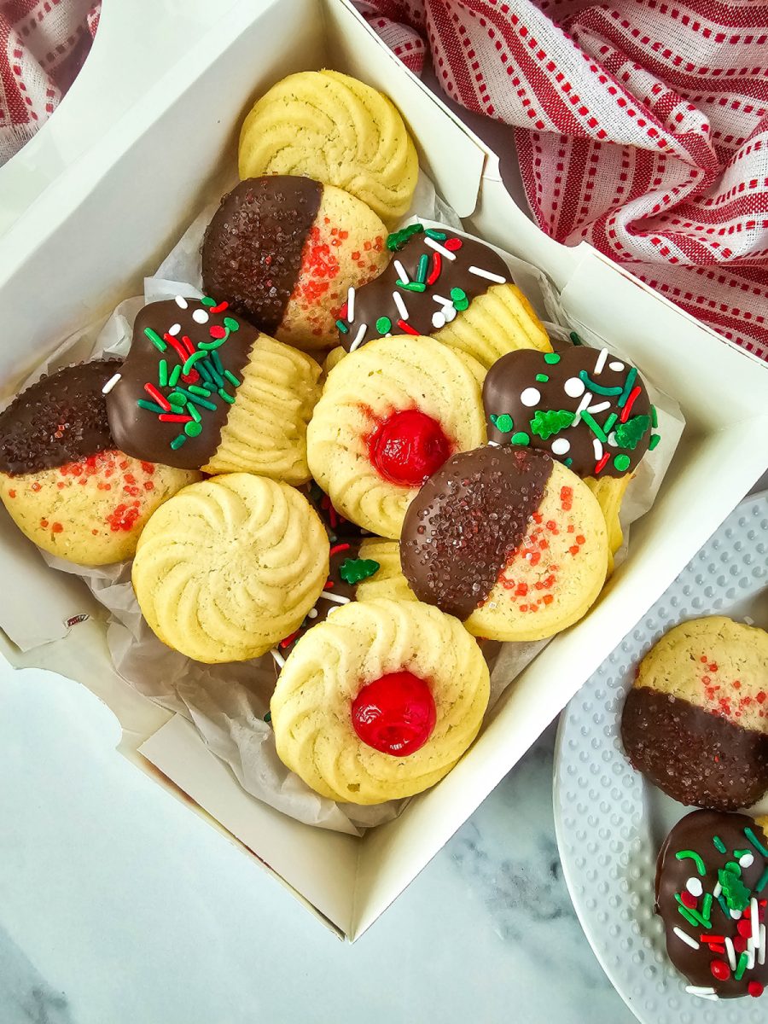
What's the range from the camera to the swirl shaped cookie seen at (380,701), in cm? That's 34.1 centimetres.
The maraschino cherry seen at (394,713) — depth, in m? Roughly 0.338 metres from the viewpoint.
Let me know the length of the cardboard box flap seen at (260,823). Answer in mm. I'd put the cardboard box flap seen at (260,823) at 68 millimetres.
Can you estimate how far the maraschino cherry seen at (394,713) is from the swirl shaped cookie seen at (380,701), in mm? That's roughly 6 millimetres.
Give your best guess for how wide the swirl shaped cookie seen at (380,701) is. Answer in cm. I'd say 5.8 centimetres.
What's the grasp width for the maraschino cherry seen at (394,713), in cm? About 2.1 centimetres across.
